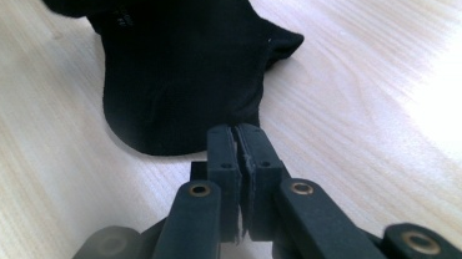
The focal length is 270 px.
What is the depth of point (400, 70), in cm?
14.6
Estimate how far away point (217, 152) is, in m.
0.075
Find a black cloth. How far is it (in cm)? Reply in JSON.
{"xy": [192, 46], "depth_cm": 13.7}
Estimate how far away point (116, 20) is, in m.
0.149
